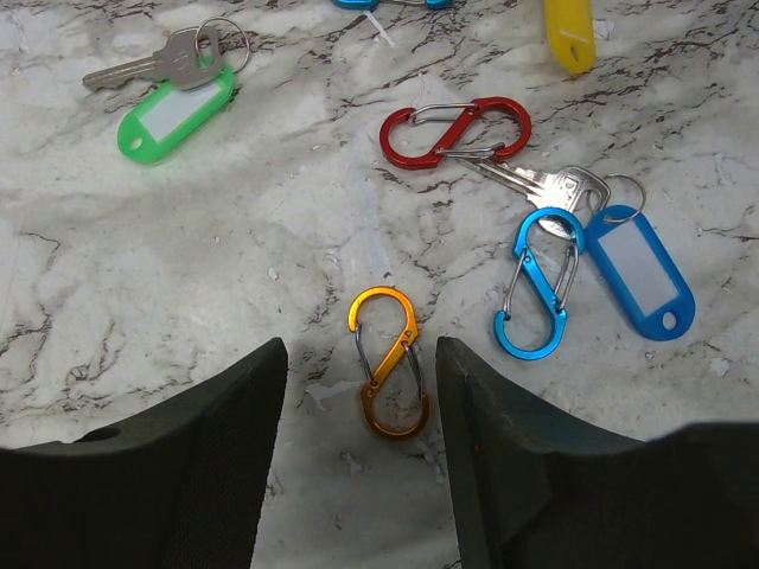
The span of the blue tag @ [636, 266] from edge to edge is two centimetres.
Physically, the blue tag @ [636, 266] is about five centimetres in length.
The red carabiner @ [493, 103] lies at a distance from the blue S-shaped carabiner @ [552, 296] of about seven centimetres.
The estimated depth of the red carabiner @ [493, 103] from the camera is sixteen centimetres.
